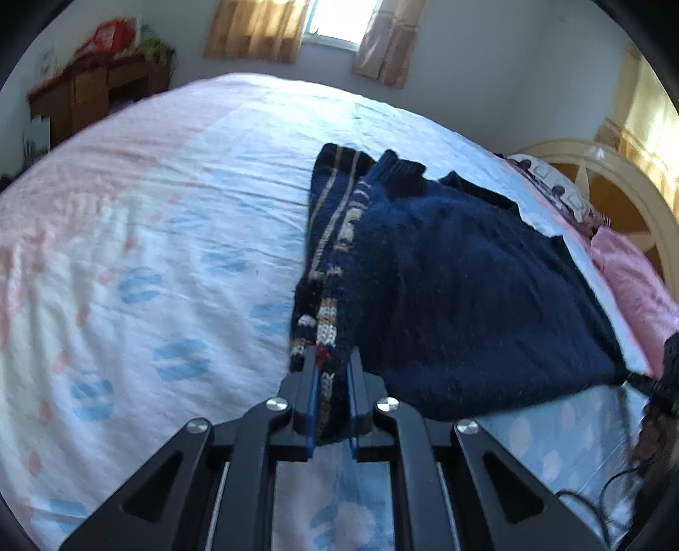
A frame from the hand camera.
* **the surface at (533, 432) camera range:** 4.8 inches
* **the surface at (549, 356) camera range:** 6.2 inches
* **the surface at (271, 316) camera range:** 5.6 inches
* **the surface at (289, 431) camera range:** 2.7 inches
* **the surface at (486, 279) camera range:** 7.0 inches
